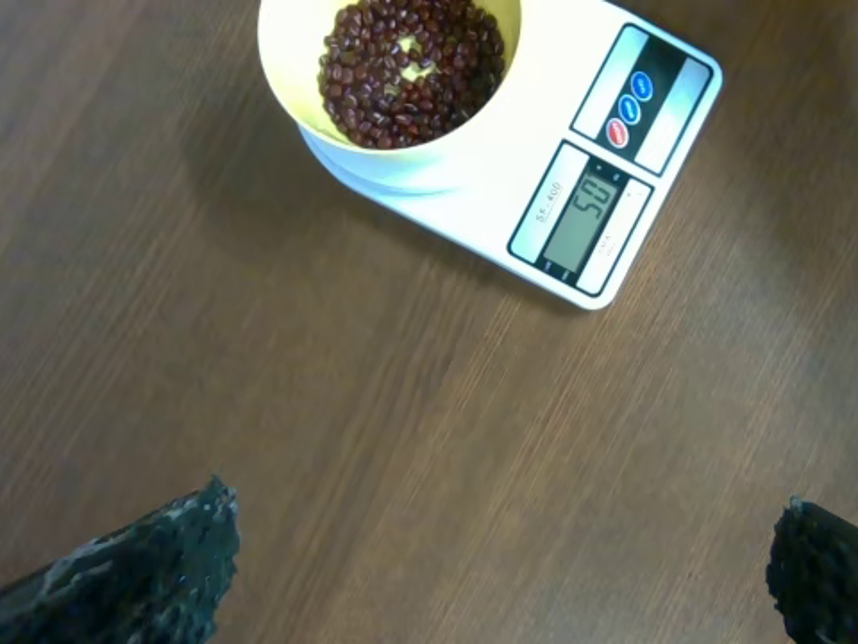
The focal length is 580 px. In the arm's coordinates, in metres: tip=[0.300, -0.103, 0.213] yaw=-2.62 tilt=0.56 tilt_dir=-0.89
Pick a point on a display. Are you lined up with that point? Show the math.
Display: at (581, 217)
Going straight down, the gripper lands at: (551, 425)
Error right in the picture ~ 0.016 m
Error up in the picture ~ 0.111 m
Picture right, in the arm's axes = (cos(yaw), sin(yaw)) = (cos(-2.62), sin(-2.62)) = (-0.867, -0.498)
Picture up, in the arm's axes = (-sin(yaw), cos(yaw)) = (0.498, -0.867)
Move = error right * picture right + error up * picture up = 0.016 * (-0.867, -0.498) + 0.111 * (0.498, -0.867) = (0.041, -0.104) m
Target = tip + move = (0.300, -0.103) + (0.041, -0.104) = (0.341, -0.207) m
Length of the move = sqrt(0.041**2 + (-0.104)**2) = 0.112 m
Lined up (within 0.02 m)? 0.112 >= 0.02, so no
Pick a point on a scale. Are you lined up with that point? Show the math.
Scale: at (574, 154)
Going straight down, the gripper lands at: (551, 425)
Error right in the picture ~ 0.012 m
Error up in the picture ~ 0.143 m
Picture right, in the arm's axes = (cos(yaw), sin(yaw)) = (cos(-2.62), sin(-2.62)) = (-0.867, -0.498)
Picture up, in the arm's axes = (-sin(yaw), cos(yaw)) = (0.498, -0.867)
Move = error right * picture right + error up * picture up = 0.012 * (-0.867, -0.498) + 0.143 * (0.498, -0.867) = (0.061, -0.130) m
Target = tip + move = (0.300, -0.103) + (0.061, -0.130) = (0.361, -0.233) m
Length of the move = sqrt(0.061**2 + (-0.130)**2) = 0.144 m
Lined up (within 0.02 m)? 0.144 >= 0.02, so no
